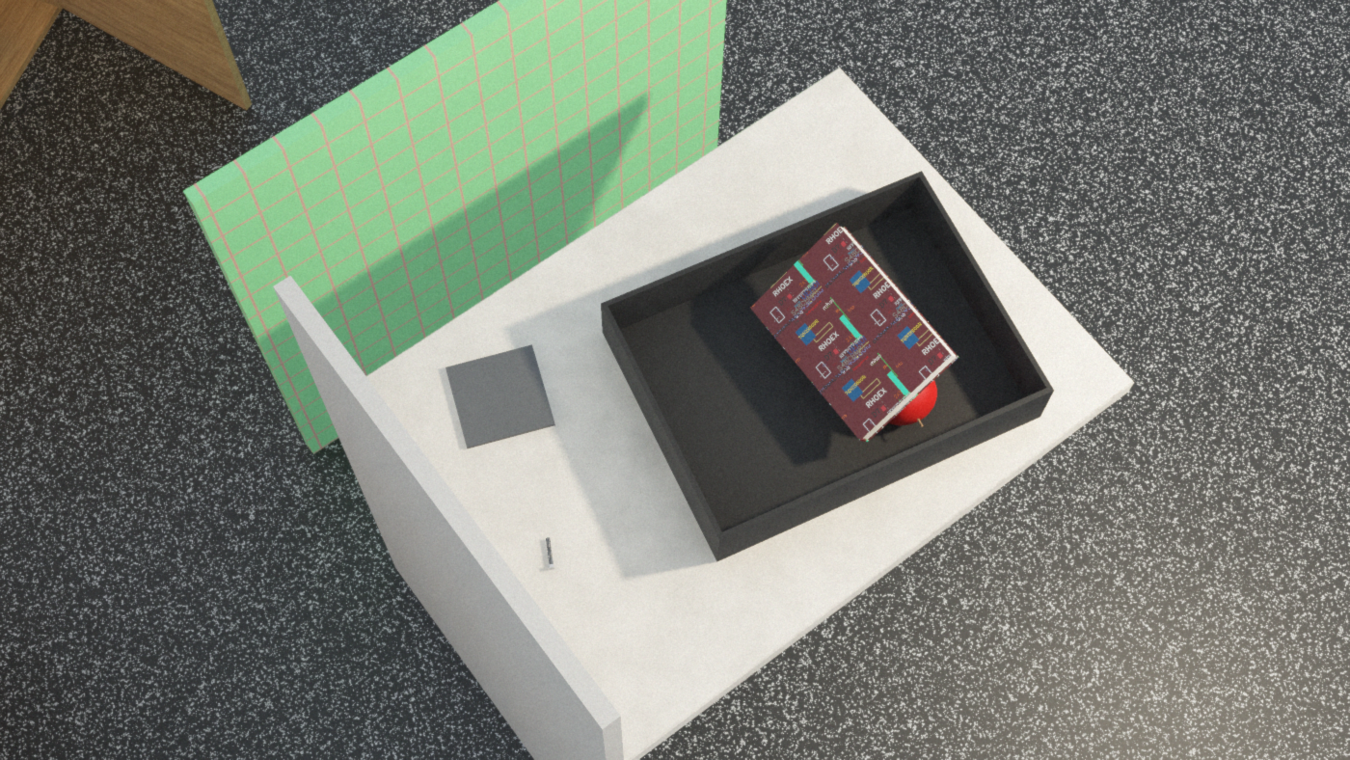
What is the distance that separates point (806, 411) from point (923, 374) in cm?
15.9

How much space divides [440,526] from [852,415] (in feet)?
1.538

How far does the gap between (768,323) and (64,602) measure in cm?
119.0

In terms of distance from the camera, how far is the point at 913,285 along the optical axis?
2034 millimetres

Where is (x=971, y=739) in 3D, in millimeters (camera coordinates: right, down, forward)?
(412, 498, 2458)

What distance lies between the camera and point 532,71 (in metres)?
2.174

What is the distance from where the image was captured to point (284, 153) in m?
1.971

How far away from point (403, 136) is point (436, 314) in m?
0.465

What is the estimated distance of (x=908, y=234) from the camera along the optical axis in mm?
2060

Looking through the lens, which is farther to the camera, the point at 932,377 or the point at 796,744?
the point at 796,744

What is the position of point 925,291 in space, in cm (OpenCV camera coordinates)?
(28.7, -10.1, 203.1)

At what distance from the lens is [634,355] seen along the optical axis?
6.543ft

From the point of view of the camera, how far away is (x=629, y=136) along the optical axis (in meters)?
2.474

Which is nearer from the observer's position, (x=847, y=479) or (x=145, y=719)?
(x=847, y=479)

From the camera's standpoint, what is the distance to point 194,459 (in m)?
2.613

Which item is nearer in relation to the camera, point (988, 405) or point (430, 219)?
point (988, 405)

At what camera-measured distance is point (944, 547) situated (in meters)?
2.571

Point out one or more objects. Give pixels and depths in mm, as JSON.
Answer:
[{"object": "book", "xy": [853, 333], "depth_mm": 1906}]
